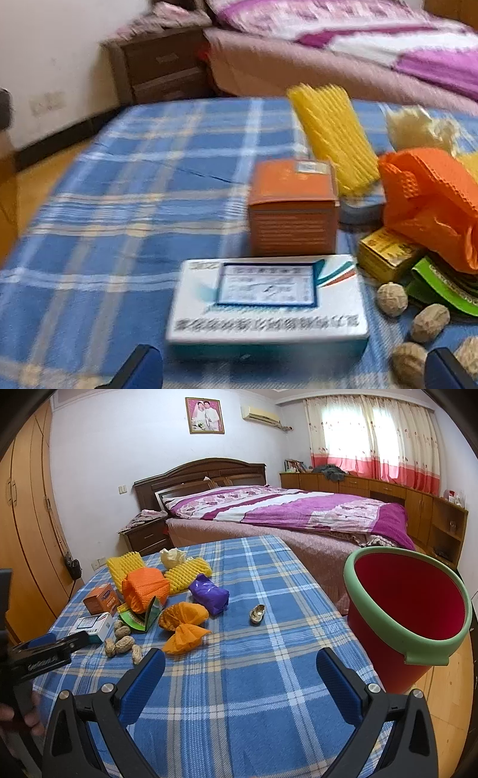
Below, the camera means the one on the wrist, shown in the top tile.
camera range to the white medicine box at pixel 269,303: 15.3 cm
